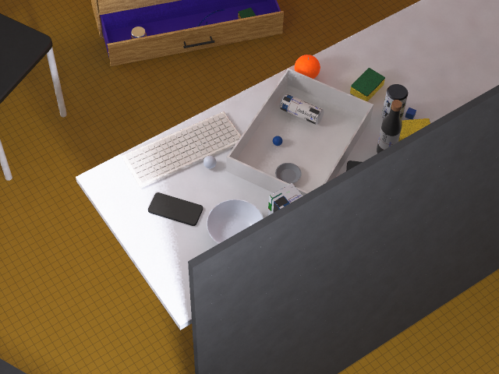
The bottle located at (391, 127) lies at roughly 9.5 feet from the camera.
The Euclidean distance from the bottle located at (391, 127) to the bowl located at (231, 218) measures 1.8 feet.
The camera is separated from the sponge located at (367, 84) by 10.3 feet.
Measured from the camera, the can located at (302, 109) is 10.0 feet away.
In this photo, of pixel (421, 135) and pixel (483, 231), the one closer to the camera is pixel (421, 135).
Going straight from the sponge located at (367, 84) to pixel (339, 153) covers 0.9 feet.
